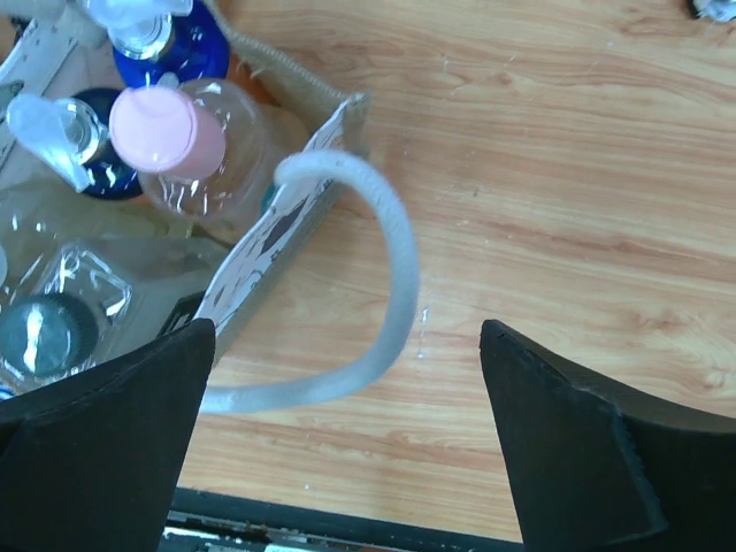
[request] how far ahead along the gripper direction is the pink-capped bottle
[reply] That'd be 5.6 cm.
[request] how far is the hand from the pink cap at the finger tips
[reply] About 9.0 cm from the pink cap.
[request] What's the left-right separation from the fingertips to the pink-capped bottle?
[reply] Estimate: 5.1 cm left.
